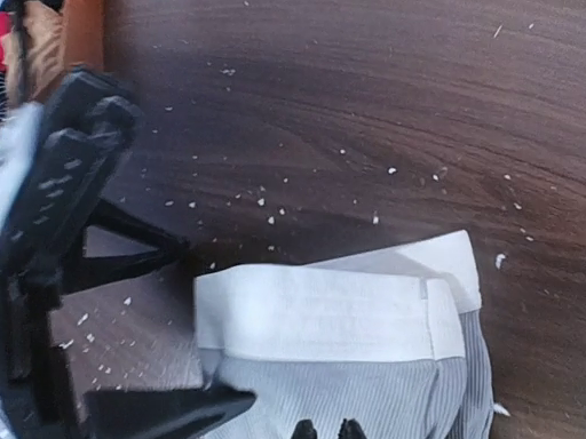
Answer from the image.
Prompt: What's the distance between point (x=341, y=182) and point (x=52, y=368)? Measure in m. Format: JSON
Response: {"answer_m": 0.16}

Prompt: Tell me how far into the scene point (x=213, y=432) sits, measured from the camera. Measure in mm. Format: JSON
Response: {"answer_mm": 180}

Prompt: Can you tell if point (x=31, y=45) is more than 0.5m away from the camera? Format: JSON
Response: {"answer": false}

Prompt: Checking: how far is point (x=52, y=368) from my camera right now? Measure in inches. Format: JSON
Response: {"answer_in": 5}

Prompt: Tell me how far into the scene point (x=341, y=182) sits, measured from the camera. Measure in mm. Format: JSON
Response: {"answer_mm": 194}

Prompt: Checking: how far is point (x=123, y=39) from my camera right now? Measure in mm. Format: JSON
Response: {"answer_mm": 300}

